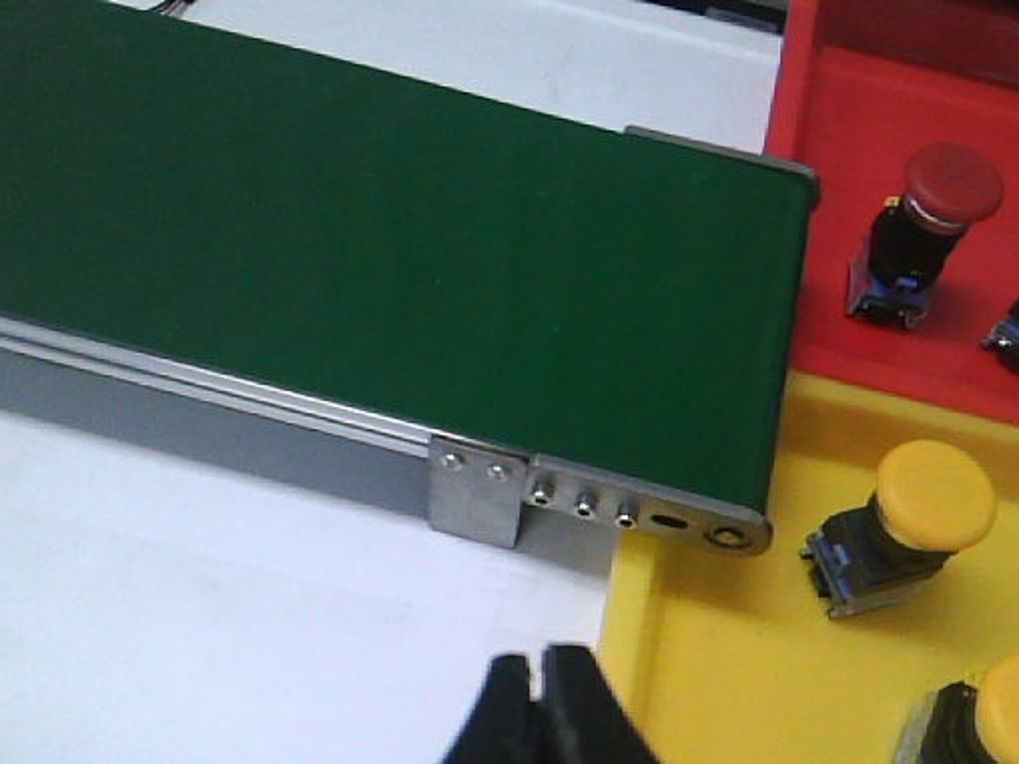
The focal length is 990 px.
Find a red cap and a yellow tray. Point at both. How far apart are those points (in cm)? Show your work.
Red cap: at (953, 181), depth ≈ 37.5 cm
Yellow tray: at (771, 702), depth ≈ 35.0 cm
Offset in the image plane ≈ 20.4 cm
Depth offset = 37.5 - 35.0 = 2.5 cm
Straight-line distance = sqrt(offset in the image plane^2 + depth offset^2) = sqrt(20.4^2 + 2.5^2) = 20.6 cm
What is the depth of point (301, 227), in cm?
34.7
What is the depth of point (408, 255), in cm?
34.6
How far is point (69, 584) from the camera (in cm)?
35.0
